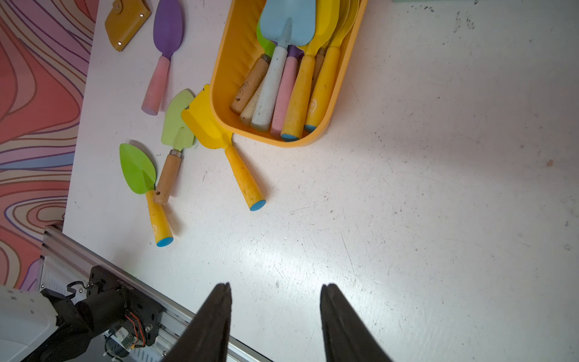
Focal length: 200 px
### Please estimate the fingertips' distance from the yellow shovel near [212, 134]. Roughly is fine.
From the fingertips, the distance to the yellow shovel near [212, 134] comes to 30 cm.

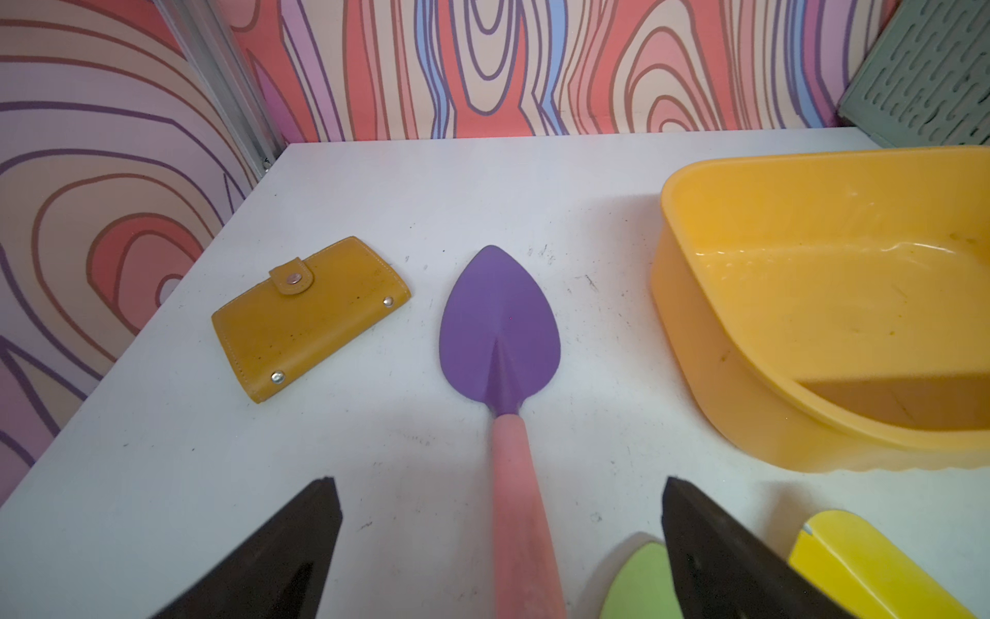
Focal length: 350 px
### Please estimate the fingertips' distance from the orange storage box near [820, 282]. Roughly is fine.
From the fingertips, the distance to the orange storage box near [820, 282] comes to 26 cm.

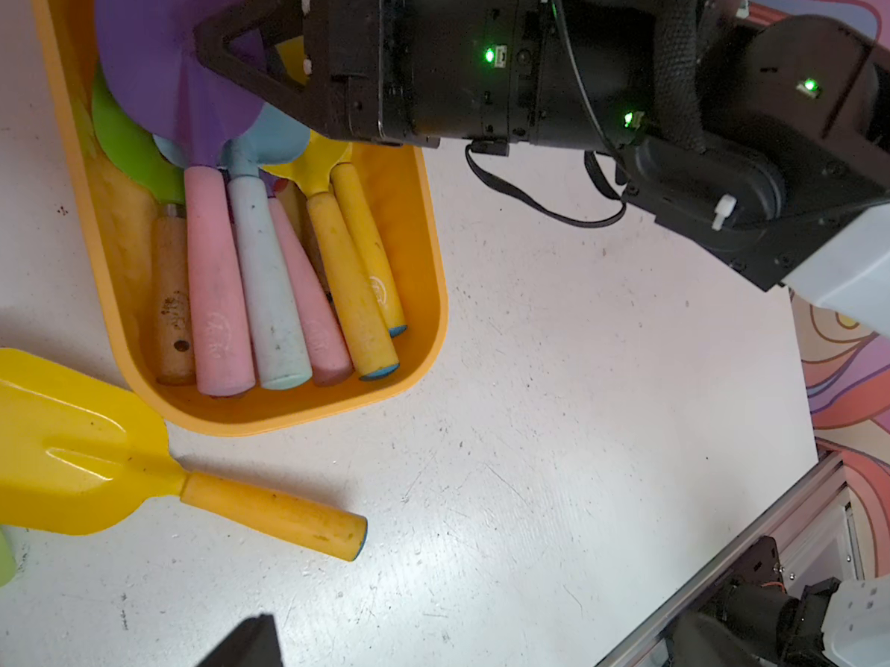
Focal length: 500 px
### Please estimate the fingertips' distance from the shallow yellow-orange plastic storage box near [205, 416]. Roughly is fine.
From the fingertips, the distance to the shallow yellow-orange plastic storage box near [205, 416] comes to 18 cm.

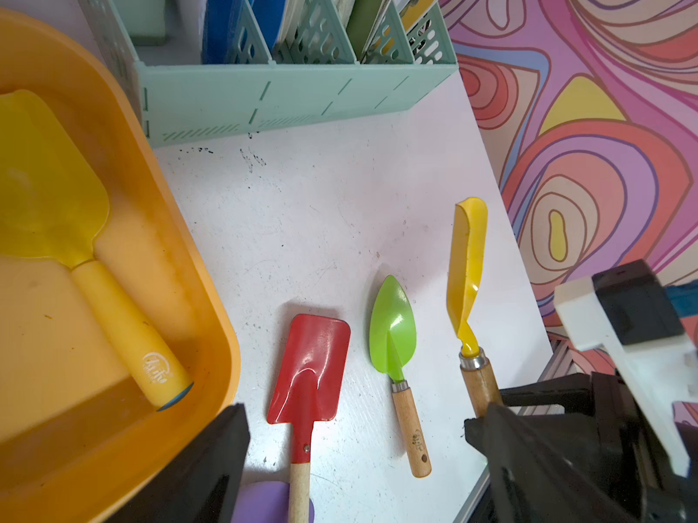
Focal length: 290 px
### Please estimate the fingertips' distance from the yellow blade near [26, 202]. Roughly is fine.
From the fingertips, the distance to the yellow blade near [26, 202] comes to 23 cm.

